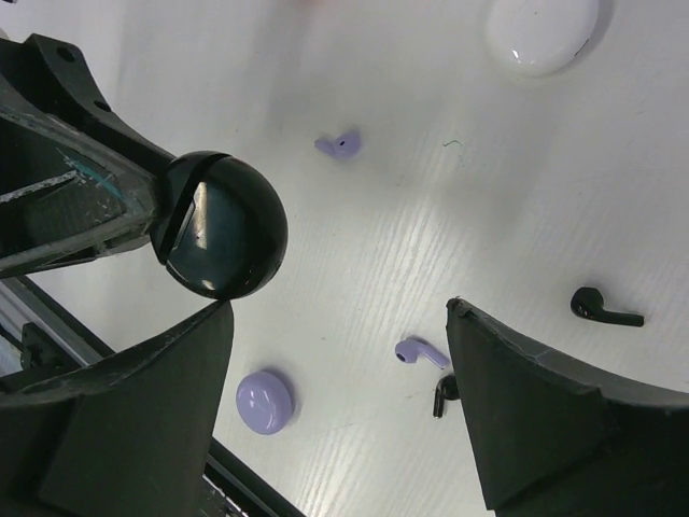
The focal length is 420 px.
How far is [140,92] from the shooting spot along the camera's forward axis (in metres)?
0.37

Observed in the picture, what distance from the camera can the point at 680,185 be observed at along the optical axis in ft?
0.62

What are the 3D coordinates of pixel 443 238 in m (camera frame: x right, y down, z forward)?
(0.058, -0.013, 0.249)

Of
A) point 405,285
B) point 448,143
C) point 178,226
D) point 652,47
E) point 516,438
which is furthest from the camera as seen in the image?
point 405,285

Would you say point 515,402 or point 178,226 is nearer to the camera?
point 515,402

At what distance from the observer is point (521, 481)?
8.7cm

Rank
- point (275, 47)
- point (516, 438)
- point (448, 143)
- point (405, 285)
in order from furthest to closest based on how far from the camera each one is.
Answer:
point (275, 47)
point (405, 285)
point (448, 143)
point (516, 438)

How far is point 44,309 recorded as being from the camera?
0.52 meters

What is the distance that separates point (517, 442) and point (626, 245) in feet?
0.52

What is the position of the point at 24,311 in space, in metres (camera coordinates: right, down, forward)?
(-0.415, 0.067, 0.538)

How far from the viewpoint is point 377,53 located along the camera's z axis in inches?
10.01

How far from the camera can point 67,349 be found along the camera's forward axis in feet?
1.60

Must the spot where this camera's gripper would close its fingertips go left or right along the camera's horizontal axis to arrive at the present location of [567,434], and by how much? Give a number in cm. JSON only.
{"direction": "right", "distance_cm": 3.9}

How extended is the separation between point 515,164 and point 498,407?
161 mm

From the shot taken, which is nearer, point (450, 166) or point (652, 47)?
point (652, 47)

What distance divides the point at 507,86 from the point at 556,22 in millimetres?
37

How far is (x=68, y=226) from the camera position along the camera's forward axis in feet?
0.49

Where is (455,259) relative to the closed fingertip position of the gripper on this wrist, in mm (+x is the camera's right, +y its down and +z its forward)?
(67, -17, 98)

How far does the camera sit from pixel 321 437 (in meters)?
0.32

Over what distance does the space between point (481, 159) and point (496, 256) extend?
5.5 cm

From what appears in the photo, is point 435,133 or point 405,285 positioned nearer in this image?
point 435,133

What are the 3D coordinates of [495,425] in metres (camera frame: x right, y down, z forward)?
(0.037, 0.041, 0.102)

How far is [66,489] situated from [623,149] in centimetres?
23.8

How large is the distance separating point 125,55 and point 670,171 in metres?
0.42

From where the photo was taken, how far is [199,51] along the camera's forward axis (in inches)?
12.88

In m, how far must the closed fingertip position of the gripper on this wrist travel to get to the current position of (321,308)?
0.15

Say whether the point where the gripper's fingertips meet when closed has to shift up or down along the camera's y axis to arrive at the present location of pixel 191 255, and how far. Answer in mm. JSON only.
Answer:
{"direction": "up", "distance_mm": 18}
